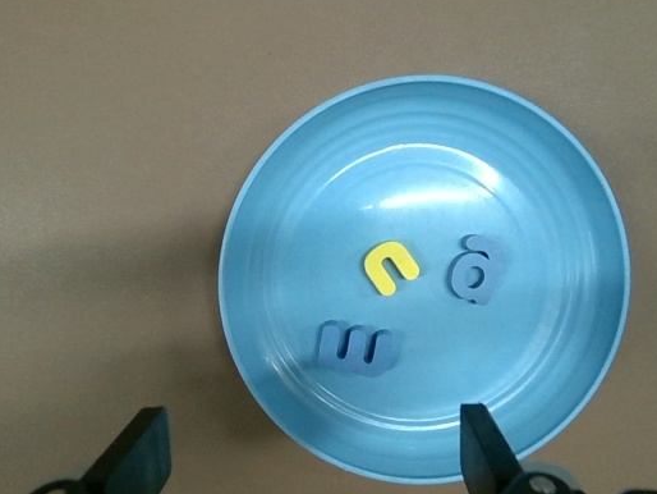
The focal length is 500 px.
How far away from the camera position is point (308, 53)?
250 mm

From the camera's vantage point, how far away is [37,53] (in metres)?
0.252

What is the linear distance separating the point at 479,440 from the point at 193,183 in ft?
0.620

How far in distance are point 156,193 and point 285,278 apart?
0.262 feet

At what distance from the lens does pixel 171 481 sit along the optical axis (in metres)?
0.271

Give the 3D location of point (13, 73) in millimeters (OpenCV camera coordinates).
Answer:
(-160, -88, 254)

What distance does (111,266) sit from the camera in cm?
26.1

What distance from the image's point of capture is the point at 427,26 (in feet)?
0.812

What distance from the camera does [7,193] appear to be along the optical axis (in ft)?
0.849

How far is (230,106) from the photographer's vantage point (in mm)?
253

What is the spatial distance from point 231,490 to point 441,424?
0.118 meters

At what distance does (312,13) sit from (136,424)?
205 mm

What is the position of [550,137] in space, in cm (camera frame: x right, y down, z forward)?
(10.6, -5.2, 23.0)

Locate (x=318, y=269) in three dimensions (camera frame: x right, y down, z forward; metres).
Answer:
(-0.005, 0.011, 0.254)

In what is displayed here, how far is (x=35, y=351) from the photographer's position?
266mm

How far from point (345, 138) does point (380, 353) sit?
110 millimetres

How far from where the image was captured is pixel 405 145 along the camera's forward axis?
0.247m

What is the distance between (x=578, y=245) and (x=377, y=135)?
0.115m
